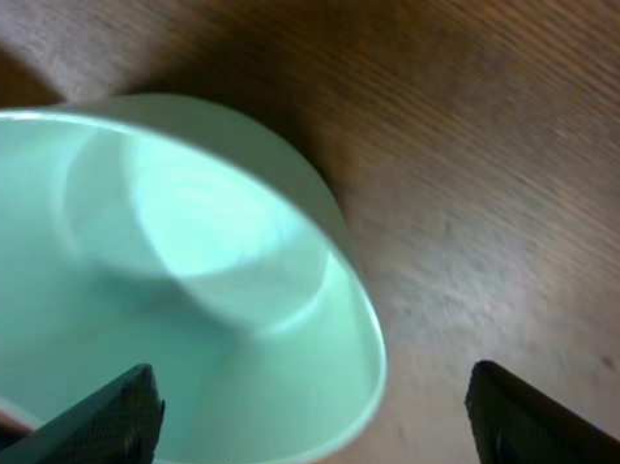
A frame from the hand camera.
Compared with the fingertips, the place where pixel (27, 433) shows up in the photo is lower.
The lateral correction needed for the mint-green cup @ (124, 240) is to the left.
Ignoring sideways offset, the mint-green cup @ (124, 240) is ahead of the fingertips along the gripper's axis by 6 cm.
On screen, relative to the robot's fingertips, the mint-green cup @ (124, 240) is higher.
